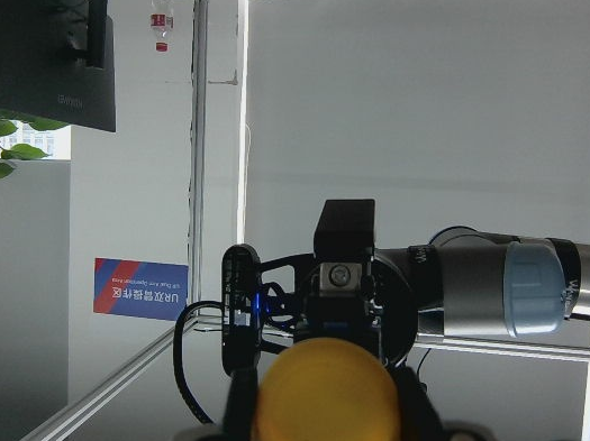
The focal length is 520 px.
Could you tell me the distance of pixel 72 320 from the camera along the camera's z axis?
2686 millimetres

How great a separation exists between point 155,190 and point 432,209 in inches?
53.05

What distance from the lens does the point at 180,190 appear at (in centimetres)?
253.2

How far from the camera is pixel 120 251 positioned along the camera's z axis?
2609 mm

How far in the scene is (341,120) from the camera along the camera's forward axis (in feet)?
8.372

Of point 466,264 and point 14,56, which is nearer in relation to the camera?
point 466,264

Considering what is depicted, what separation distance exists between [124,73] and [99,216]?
0.716 metres

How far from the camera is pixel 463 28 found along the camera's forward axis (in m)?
2.418

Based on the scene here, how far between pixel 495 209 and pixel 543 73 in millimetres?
653

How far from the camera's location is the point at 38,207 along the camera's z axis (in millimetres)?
2706

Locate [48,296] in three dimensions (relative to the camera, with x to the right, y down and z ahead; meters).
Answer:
(-1.298, 0.403, 2.739)

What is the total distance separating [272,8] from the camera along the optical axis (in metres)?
2.542

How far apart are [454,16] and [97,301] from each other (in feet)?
7.306

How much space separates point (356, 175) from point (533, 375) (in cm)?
121.1

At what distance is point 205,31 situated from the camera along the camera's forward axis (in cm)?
139.2

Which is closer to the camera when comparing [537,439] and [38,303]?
[537,439]

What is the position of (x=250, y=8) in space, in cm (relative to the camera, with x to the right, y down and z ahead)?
(-22.2, -104.8, 255.6)

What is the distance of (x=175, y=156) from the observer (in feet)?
8.261

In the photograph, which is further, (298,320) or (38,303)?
(38,303)

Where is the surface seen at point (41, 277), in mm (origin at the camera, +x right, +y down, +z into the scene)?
(-1340, 302, 2736)

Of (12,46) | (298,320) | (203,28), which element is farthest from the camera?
(203,28)

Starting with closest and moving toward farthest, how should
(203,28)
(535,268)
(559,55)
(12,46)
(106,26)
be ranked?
(535,268)
(12,46)
(106,26)
(203,28)
(559,55)

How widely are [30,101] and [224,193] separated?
159.1 cm
